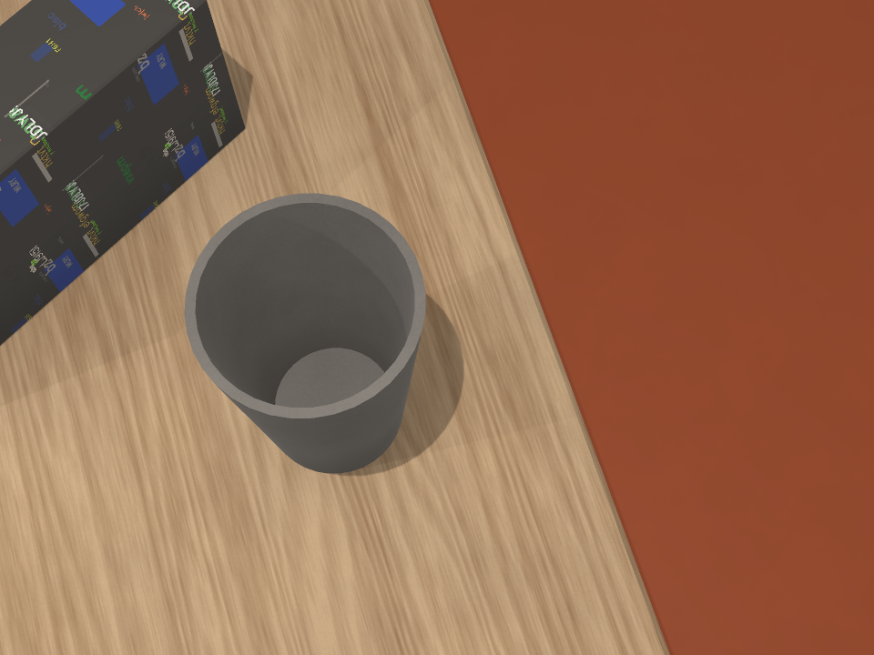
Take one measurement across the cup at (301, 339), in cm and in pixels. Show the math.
True size: about 6.6 cm
Opposite edges: (236, 405), (404, 238)
Apparent size = sqrt((404 - 236)^2 + (405 - 238)^2) = 237 px
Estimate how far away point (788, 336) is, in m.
1.459
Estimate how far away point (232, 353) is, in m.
0.419
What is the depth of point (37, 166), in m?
0.426
